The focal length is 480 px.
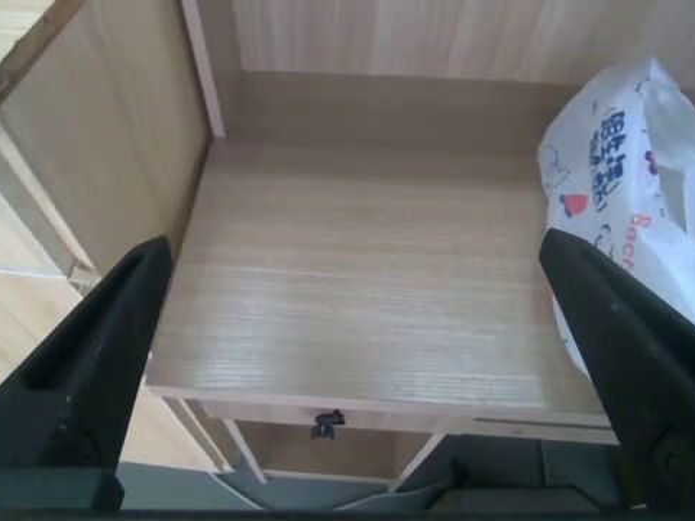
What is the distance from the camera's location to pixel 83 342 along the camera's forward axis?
8.8 cm

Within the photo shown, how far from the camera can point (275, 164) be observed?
0.549 m

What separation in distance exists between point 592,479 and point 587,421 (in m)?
0.747

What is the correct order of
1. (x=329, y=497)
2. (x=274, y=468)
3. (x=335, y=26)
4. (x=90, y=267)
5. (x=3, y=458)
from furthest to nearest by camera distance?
(x=329, y=497), (x=274, y=468), (x=335, y=26), (x=90, y=267), (x=3, y=458)

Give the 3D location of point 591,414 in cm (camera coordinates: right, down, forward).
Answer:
(20.1, 12.8, 41.7)

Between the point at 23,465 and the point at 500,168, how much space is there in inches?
22.38

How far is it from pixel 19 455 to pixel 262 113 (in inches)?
22.74

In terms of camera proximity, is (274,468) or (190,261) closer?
(190,261)

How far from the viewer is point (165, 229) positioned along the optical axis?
1.572 ft

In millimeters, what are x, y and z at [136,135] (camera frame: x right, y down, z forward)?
(-180, -106, 397)

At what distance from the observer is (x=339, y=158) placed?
563mm

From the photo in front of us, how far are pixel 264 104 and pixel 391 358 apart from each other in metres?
0.368

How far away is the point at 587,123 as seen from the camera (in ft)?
1.634

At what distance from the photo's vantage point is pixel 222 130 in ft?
1.844

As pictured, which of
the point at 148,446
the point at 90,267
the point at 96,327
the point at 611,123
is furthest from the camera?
the point at 148,446

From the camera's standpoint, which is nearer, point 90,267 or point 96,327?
point 96,327

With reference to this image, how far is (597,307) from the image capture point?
109 millimetres

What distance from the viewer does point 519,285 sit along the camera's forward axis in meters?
0.480

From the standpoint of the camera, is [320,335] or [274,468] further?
[274,468]

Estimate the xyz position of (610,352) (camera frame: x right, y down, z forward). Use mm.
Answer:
(54, 19, 104)

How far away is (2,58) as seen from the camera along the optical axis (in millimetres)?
241

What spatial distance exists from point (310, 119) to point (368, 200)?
0.148 m

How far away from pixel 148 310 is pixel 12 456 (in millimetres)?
47
